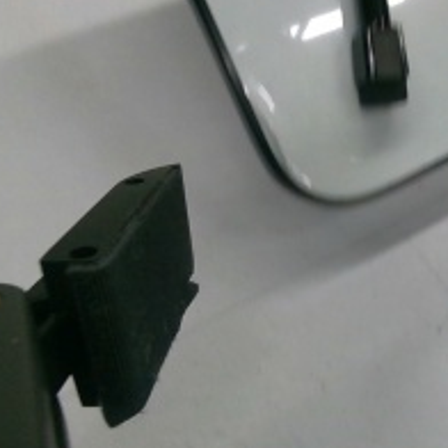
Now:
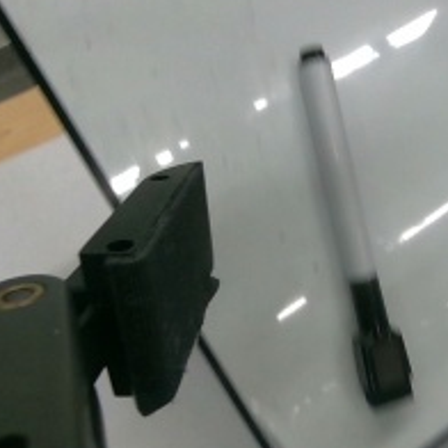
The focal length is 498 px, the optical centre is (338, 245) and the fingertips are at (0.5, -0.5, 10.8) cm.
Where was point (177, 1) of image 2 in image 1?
out of view
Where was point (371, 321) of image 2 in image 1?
[375, 12]
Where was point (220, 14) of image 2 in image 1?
out of view
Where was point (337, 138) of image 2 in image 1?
out of view
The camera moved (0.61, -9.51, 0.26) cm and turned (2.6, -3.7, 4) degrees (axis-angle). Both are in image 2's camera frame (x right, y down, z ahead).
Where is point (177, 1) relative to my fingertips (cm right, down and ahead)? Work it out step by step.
Match in image 1: out of view, so can't triangulate
Depth by eye: about 15.0 cm
Right of the camera = (x - centre x) * depth / focal length = (177 - 338) * 15.0 / 498 = -4.8 cm
Down from the camera = (y - centre y) * depth / focal length = (1 - 245) * 15.0 / 498 = -7.3 cm
Offset = (right, down, depth) - fingertips = (-4.8, -7.3, 15.0) - (0.5, -0.5, 10.8) = (-5.3, -6.8, 4.2) cm
Is that point where the fingertips would close? no
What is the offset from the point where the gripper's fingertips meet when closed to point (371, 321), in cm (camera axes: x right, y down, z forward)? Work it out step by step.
Match in image 1: (375, 12)
Lens distortion: small
With the camera's turn undone = (375, 12) rotated by (-2.6, 3.7, -4) degrees = (391, 35)
Parallax in y = 35 - 321 = -286 px
Pixels from centre = 35 - 245 = -210 px
Depth = (focal length * move down - pixels from centre * move ahead) / parallax = (498 * (-9.51) - (-210) * 0.26) / (-286) = (-4735.98 - (-54.6)) / (-286) = -4681.38 / (-286) = 16.4 cm
Right of the camera = (x - centre x) * depth / focal length = (371 - 338) * 16.4 / 498 = 1.1 cm
Down from the camera = (y - centre y) * depth / focal length = (321 - 245) * 16.4 / 498 = 2.5 cm
Offset = (right, down, depth) - fingertips = (1.1, 2.5, 16.4) - (0.5, -0.5, 10.8) = (0.6, 3.0, 5.6) cm
Is that point where the fingertips would close? no
